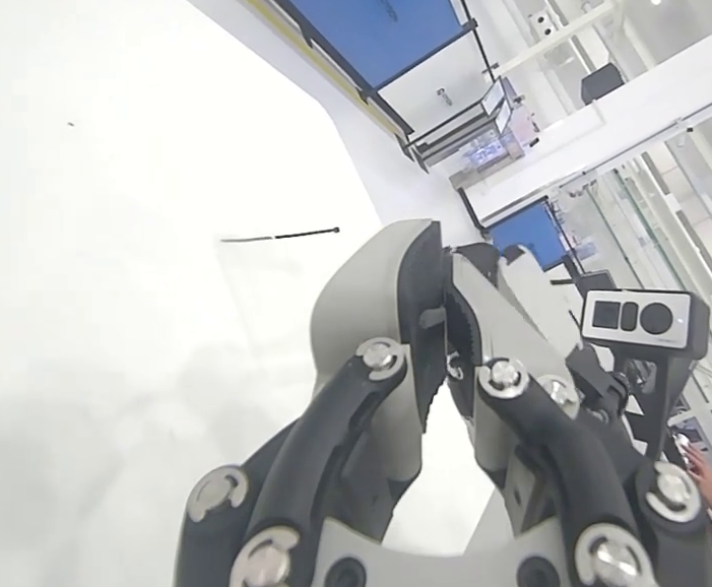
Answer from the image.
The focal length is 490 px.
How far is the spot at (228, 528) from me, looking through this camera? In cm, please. 7.9
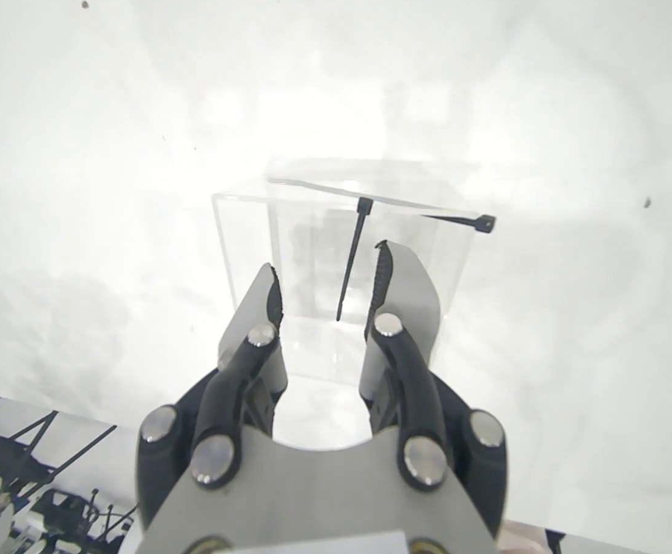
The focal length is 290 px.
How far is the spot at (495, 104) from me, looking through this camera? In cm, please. 10.4
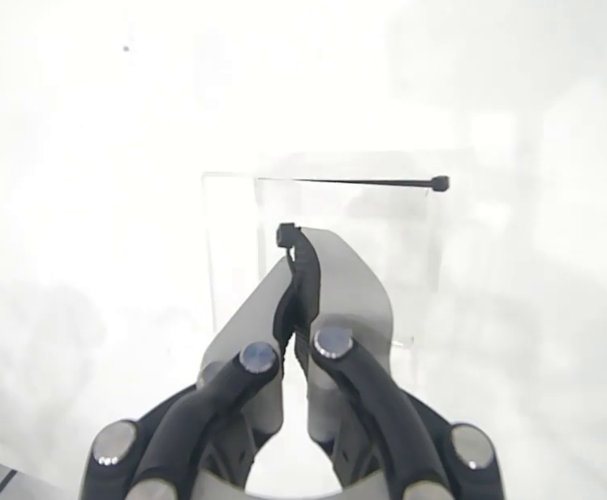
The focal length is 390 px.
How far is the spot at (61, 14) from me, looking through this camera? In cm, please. 20.2
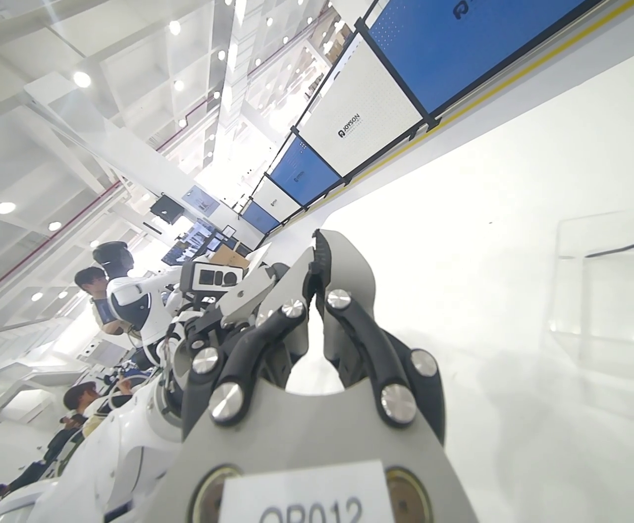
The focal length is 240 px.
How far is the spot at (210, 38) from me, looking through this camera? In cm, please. 456.8
